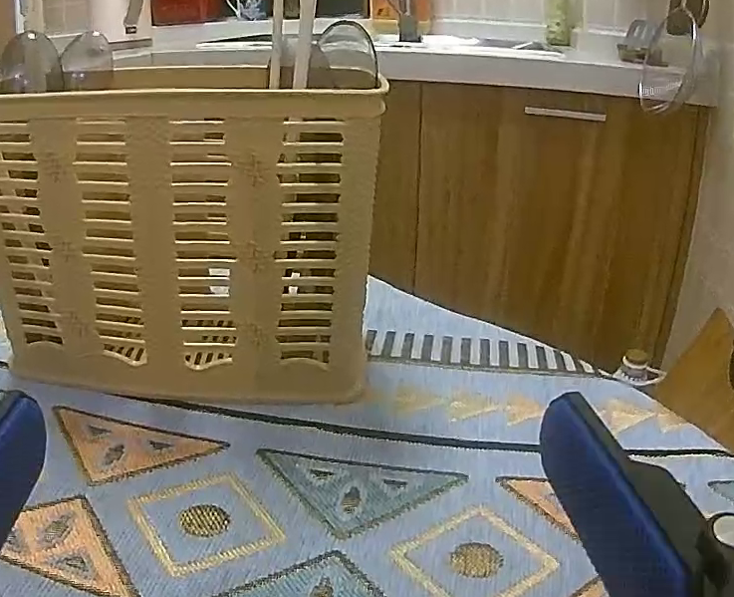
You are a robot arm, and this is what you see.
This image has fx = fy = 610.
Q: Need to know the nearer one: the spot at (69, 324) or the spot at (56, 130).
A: The spot at (56, 130).
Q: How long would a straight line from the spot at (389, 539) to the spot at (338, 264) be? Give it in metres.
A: 0.117 meters.
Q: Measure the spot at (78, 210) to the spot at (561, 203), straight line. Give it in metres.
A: 0.952 meters.
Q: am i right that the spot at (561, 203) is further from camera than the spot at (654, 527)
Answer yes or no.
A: Yes.
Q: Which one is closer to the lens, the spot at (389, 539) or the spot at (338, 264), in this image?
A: The spot at (389, 539).
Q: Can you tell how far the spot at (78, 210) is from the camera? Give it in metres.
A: 0.241 meters.
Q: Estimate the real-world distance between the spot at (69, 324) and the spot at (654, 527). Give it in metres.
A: 0.266 meters.
